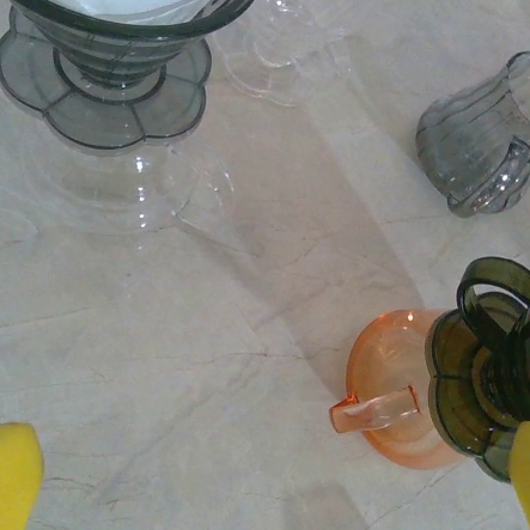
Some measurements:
the white filter at pixel [126, 2] lateral displacement relative to the gripper = 43 mm to the left
the white filter at pixel [126, 2] vertical alignment error from the gripper axis, hand camera = 83 mm up
forward fingertip travel left to the white filter at pixel [126, 2] = 87 mm
